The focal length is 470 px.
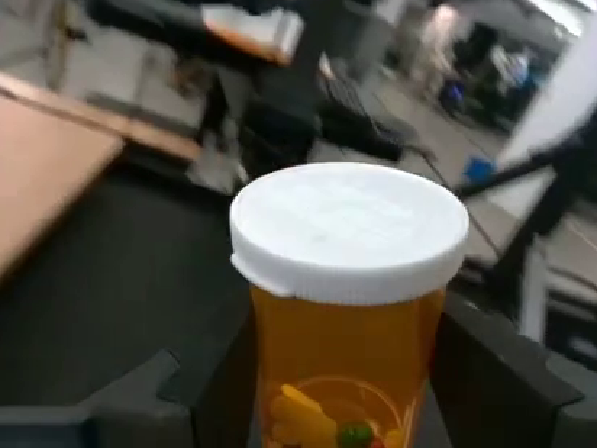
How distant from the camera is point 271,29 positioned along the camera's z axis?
86.2 centimetres

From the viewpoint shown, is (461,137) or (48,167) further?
(461,137)

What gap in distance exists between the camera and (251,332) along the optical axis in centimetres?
8.9

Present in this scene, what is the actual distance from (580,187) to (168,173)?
1.653 ft

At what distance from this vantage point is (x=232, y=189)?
1.908 feet

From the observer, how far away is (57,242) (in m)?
0.402

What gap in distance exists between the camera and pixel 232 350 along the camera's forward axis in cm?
7.7

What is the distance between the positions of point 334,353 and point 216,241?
0.433 metres

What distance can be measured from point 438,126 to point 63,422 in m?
4.910

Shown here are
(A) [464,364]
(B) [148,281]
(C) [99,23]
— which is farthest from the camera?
(C) [99,23]

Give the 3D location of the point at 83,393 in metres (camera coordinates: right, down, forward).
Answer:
(-0.135, 0.106, 0.291)

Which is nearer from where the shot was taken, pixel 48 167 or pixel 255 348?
pixel 255 348

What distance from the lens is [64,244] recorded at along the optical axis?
0.405 meters

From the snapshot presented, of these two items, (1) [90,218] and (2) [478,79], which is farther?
(2) [478,79]

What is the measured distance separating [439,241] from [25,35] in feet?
13.609

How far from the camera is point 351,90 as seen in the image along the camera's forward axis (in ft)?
3.682

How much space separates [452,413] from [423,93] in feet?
16.021

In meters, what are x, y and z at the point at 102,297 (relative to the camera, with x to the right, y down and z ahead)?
(-0.155, 0.058, 0.369)

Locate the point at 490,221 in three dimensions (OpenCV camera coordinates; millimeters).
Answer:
(1512, -23, 3691)

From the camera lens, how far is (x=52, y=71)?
98.9 centimetres

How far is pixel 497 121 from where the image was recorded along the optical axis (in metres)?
4.531

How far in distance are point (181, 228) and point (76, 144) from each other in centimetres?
13.4

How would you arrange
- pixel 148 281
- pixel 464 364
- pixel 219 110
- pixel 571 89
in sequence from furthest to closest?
pixel 571 89, pixel 219 110, pixel 148 281, pixel 464 364
